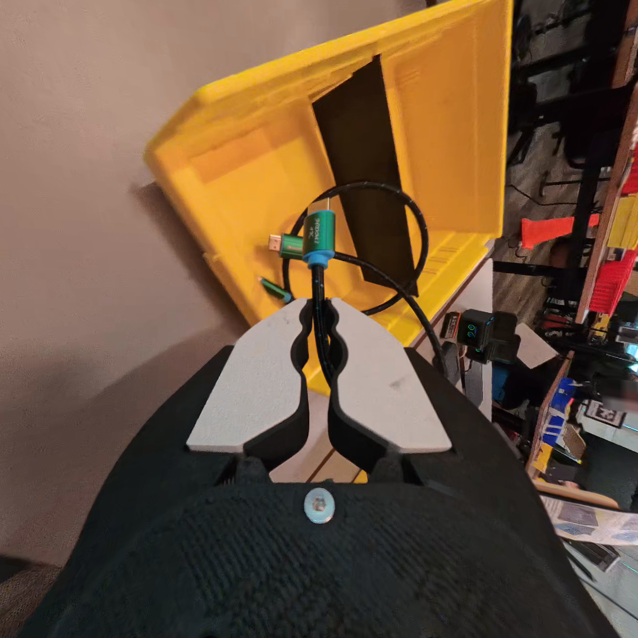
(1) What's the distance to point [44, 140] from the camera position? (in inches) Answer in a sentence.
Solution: Relative to the camera, point [44, 140] sits at a depth of 5.7 inches.
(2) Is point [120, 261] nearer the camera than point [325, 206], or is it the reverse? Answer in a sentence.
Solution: Depth-wise, of point [120, 261] and point [325, 206], the nearer is point [325, 206].
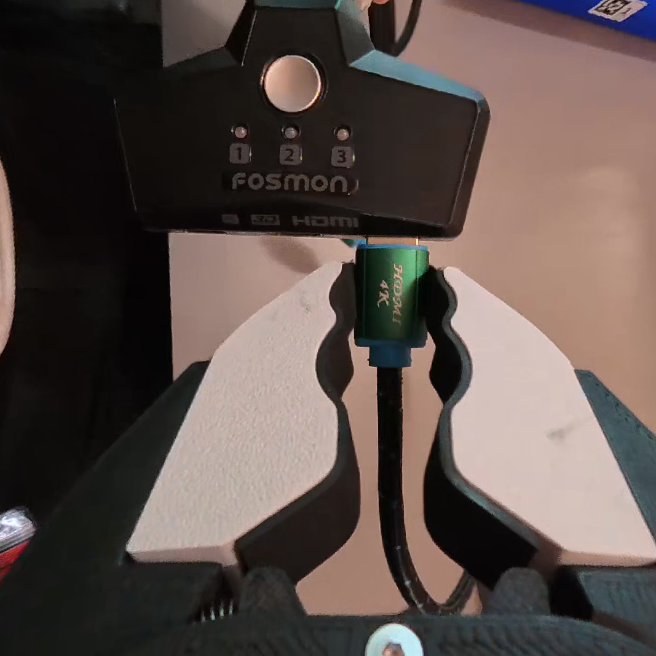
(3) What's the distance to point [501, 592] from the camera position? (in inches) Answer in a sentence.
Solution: Relative to the camera, point [501, 592] sits at a depth of 2.3 inches.
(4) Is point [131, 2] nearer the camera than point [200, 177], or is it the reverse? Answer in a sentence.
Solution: Depth-wise, of point [131, 2] and point [200, 177], the nearer is point [200, 177].
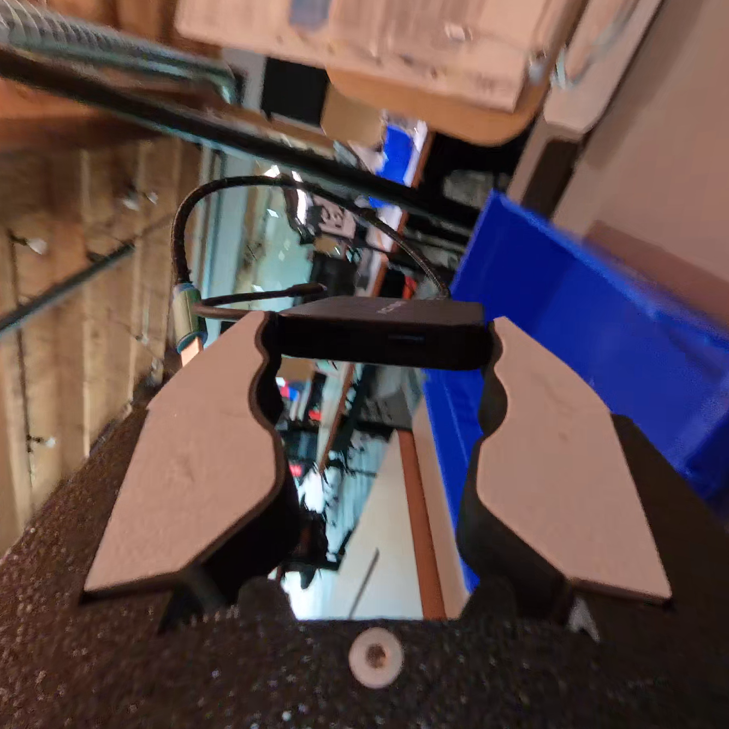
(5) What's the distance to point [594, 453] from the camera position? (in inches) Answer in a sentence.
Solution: Relative to the camera, point [594, 453] sits at a depth of 3.1 inches.
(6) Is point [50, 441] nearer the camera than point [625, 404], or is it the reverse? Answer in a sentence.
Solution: Depth-wise, of point [50, 441] and point [625, 404], the nearer is point [625, 404].
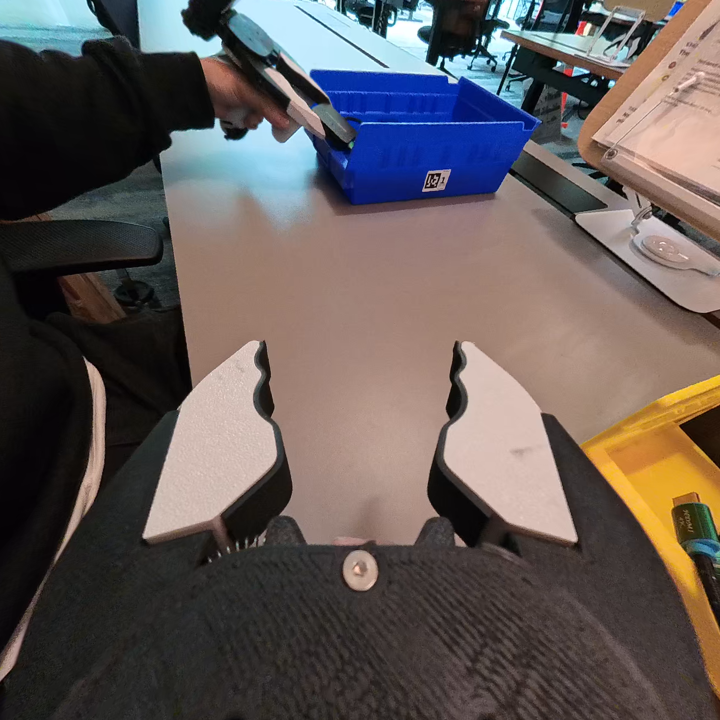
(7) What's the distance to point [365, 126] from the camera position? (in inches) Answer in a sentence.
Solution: Relative to the camera, point [365, 126] sits at a depth of 13.8 inches.
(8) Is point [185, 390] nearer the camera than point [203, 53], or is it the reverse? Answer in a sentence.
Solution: Depth-wise, of point [185, 390] and point [203, 53], the nearer is point [185, 390].
